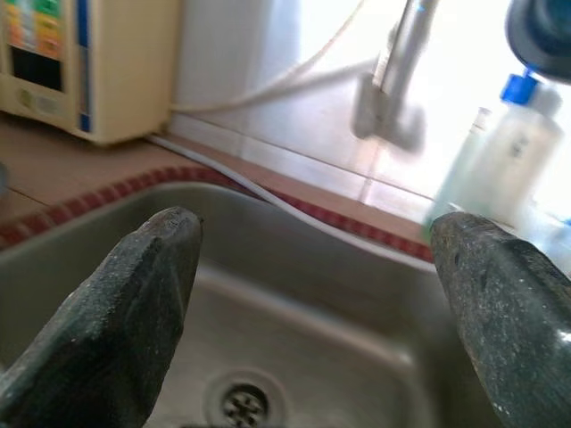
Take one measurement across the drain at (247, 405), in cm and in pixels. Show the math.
True size ≈ 4.9 cm
Edges: (221, 405), (268, 405)
Apparent size = 268 - 221 = 47 px
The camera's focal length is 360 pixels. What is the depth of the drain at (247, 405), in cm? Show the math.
Depth = focal length · true size / apparent size = 360 · 4.9 / 47 = 37.5 cm
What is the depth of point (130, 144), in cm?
47.4
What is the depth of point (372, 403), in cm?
40.0
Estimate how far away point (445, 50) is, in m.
0.411
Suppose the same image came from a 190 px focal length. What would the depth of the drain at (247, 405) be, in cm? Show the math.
Depth = focal length · true size / apparent size = 190 · 4.9 / 47 = 19.8 cm
